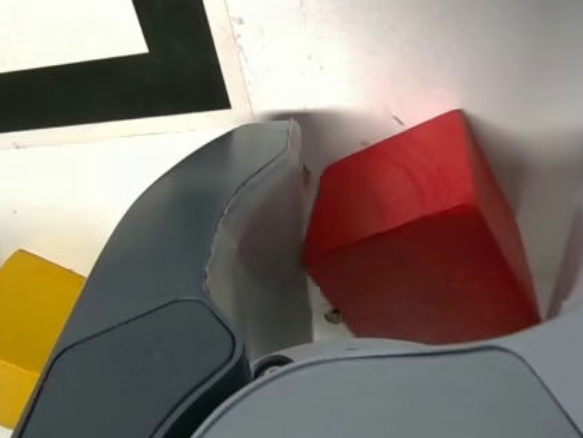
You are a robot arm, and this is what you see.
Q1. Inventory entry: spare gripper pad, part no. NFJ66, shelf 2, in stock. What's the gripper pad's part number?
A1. The part number is NFJ66.

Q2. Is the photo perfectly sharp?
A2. No, it's slightly soft

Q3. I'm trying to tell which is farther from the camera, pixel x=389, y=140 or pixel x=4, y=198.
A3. pixel x=4, y=198

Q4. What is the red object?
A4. It is a red cube-shaped block.

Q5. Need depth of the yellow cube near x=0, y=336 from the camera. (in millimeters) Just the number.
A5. 169

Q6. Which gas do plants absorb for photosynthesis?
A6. Carbon dioxide

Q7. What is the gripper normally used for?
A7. Grasping and holding objects

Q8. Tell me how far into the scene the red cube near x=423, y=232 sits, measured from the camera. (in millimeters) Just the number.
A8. 113

